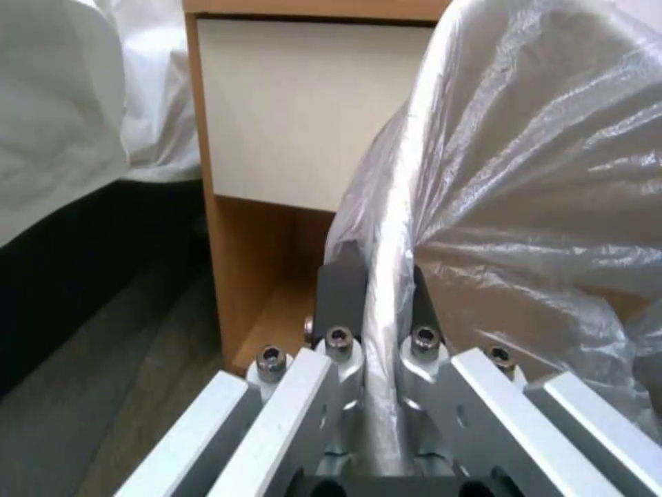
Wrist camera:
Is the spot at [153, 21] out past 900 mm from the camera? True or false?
false

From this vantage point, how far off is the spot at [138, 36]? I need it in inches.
about 15.9 in

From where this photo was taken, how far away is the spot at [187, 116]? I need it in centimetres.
about 46.5 cm

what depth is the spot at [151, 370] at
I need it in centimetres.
about 59.9 cm

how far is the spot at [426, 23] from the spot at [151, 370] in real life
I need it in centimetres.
about 59.4 cm

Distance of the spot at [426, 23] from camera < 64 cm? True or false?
true

